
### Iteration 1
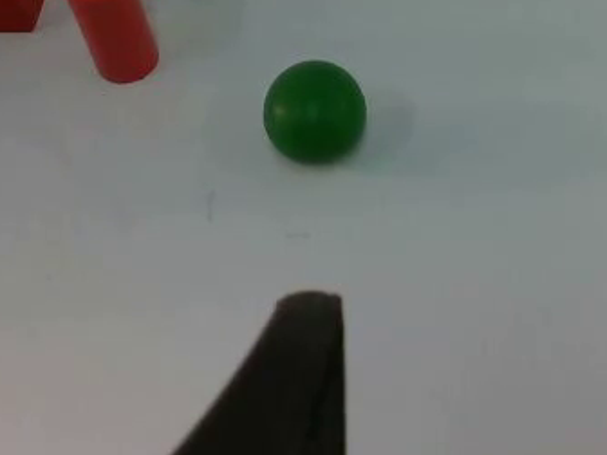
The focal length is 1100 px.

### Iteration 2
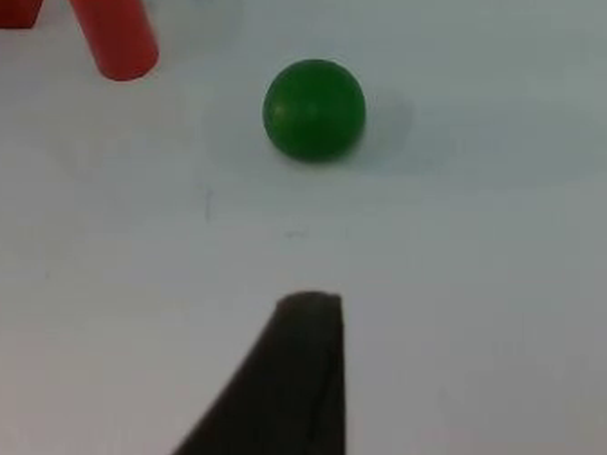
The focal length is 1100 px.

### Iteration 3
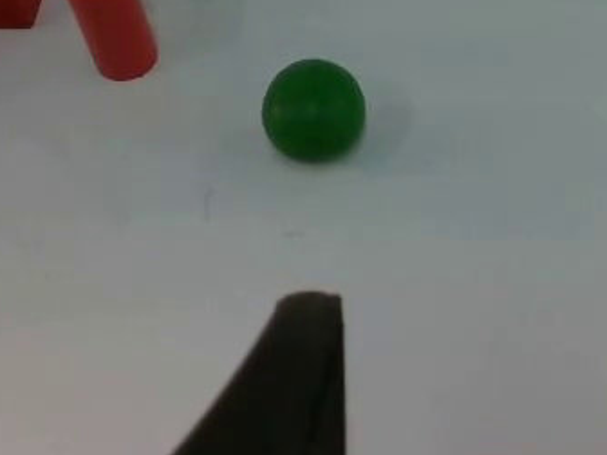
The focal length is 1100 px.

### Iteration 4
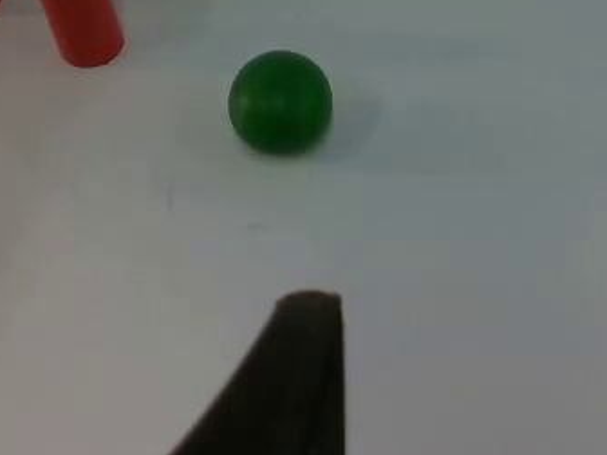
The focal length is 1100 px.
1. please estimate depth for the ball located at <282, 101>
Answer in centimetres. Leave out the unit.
44.4
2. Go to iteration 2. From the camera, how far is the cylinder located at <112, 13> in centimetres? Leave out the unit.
47.0
